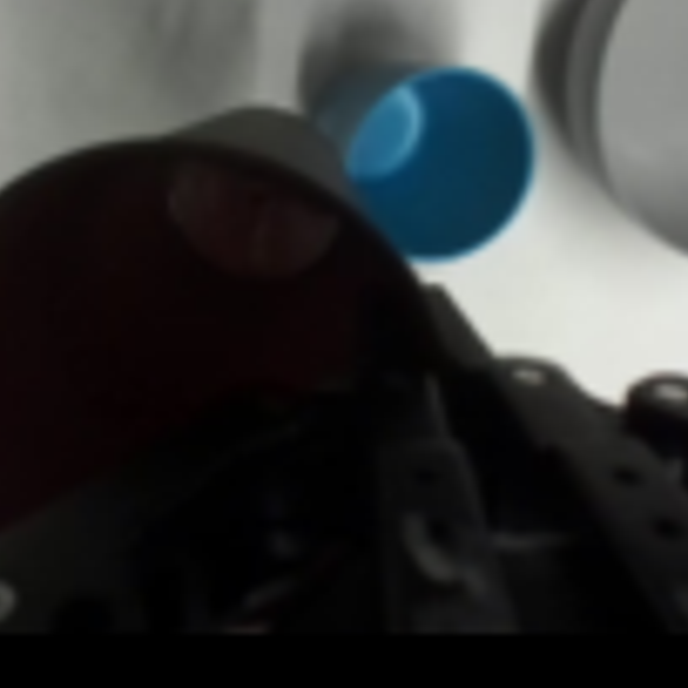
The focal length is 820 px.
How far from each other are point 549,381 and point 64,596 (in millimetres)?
70

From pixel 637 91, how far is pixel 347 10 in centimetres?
16.0

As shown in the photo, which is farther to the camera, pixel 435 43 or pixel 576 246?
pixel 576 246

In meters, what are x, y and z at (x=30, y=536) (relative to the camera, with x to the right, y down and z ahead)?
(-0.035, 0.021, 0.091)

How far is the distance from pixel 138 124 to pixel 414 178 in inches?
5.28

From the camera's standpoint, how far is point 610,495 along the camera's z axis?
0.092 meters

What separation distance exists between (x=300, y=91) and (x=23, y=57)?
12.5 centimetres

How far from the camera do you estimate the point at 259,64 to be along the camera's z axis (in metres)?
0.359

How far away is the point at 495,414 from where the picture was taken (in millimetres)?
116

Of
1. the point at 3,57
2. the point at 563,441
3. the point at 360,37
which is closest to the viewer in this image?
the point at 563,441

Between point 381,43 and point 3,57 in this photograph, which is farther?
point 381,43

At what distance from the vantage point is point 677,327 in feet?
1.642

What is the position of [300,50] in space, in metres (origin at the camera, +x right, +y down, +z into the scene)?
(-0.020, -0.135, 0.361)

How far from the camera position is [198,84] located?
354 mm

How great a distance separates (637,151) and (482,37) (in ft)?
0.354

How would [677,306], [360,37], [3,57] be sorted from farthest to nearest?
[677,306] → [360,37] → [3,57]

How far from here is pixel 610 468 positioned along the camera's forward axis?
0.096m

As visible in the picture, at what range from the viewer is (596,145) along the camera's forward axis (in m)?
0.361

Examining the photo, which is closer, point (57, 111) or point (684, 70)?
point (57, 111)

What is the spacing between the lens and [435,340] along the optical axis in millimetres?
130

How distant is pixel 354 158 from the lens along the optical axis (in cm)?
39.2

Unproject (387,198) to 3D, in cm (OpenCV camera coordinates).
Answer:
(2.1, -7.0, 39.0)

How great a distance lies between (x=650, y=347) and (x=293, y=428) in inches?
16.93
